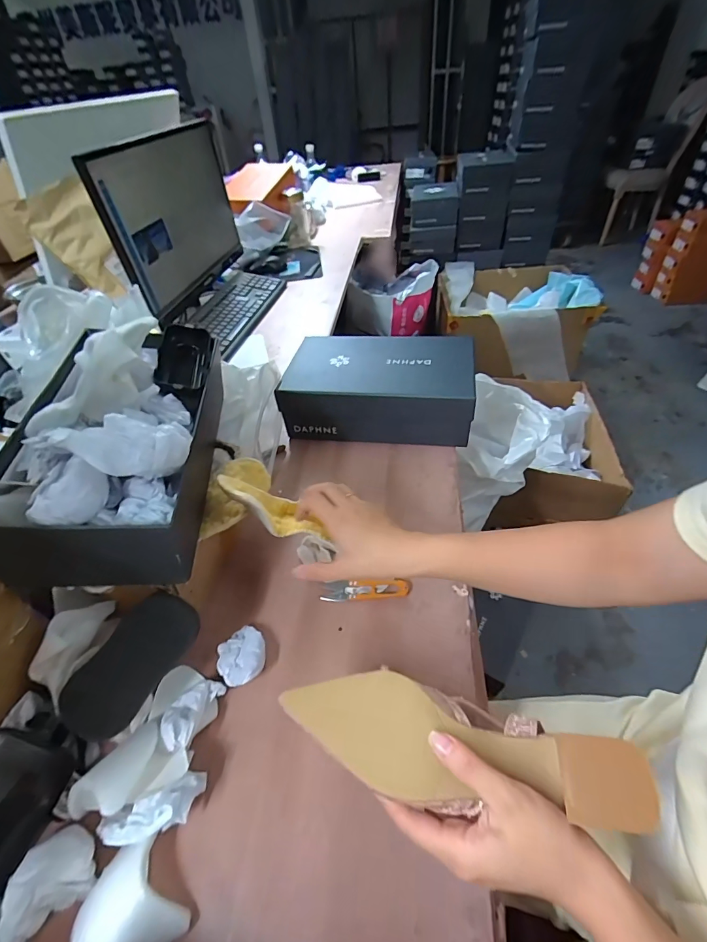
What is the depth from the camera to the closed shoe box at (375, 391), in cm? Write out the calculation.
Edge pixels: (275, 391), (475, 392)
Real size across the view ≈ 33.4 cm
Size in pixels = sqrt((475 - 275)^2 + (392 - 391)^2) = 200 px
Focal length ≈ 400 px
Distance from the camera = focal length * real size / size in pixels = 400 * 33.4 / 200 = 66.8 cm
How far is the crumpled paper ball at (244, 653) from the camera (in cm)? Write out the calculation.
Edge pixels: (244, 626), (244, 685)
Real size across the view ≈ 6.1 cm
Size in pixels = 685 - 626 = 59 px
Distance from the camera = focal length * real size / size in pixels = 400 * 6.1 / 59 = 41.4 cm
